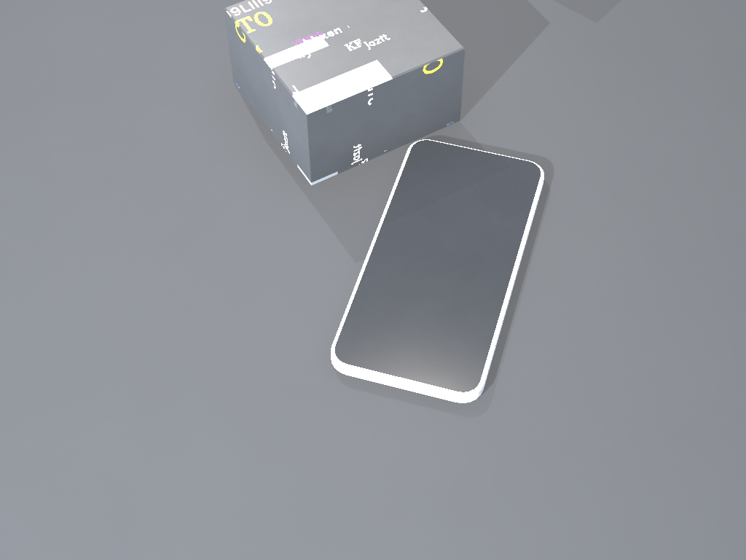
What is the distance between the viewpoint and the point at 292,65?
666 millimetres

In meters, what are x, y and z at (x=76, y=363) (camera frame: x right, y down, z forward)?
(-0.145, 0.041, 0.619)

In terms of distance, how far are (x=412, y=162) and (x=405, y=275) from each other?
0.253ft

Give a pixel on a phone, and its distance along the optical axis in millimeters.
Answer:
(440, 272), 642 millimeters

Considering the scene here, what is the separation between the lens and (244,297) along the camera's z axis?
2.110ft

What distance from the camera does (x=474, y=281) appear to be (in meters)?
0.64

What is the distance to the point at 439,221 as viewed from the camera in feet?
2.17

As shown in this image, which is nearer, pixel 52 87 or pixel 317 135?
pixel 317 135

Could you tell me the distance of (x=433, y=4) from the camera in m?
0.78

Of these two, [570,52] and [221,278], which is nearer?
[221,278]

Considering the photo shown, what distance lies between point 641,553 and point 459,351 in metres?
0.13

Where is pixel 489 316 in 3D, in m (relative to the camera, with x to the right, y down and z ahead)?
(0.057, 0.018, 0.625)

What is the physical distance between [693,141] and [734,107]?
0.04 m

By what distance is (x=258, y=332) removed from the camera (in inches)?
24.80

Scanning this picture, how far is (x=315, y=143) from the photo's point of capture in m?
0.66

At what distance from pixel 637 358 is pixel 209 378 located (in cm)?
20.9

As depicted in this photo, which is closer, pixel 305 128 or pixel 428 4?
pixel 305 128

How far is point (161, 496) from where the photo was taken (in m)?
0.57
